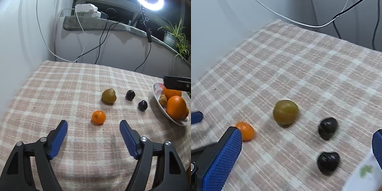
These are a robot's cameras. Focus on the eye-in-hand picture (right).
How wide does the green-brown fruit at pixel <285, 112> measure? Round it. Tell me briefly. 3 cm
